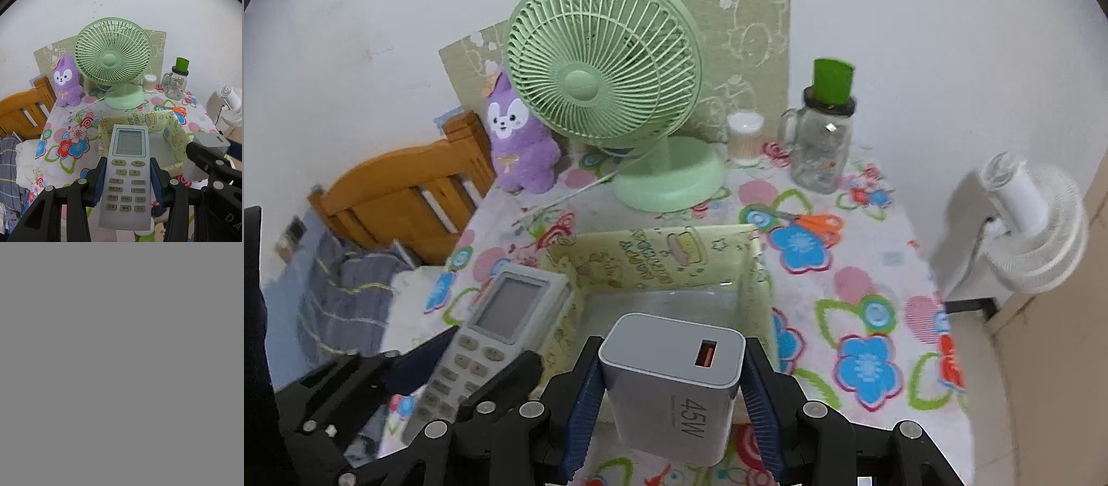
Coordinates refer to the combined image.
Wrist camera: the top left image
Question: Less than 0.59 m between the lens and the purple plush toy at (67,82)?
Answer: yes

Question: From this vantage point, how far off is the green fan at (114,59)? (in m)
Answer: From where the picture was taken, the green fan at (114,59) is about 0.256 m away.

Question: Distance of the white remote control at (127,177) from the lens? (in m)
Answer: The distance from the camera to the white remote control at (127,177) is 0.095 m.

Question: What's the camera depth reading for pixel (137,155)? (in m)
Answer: Along the camera's viewing axis, pixel (137,155) is 0.113 m out.

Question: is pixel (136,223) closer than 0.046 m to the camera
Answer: no

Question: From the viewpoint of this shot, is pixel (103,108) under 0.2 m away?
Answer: no

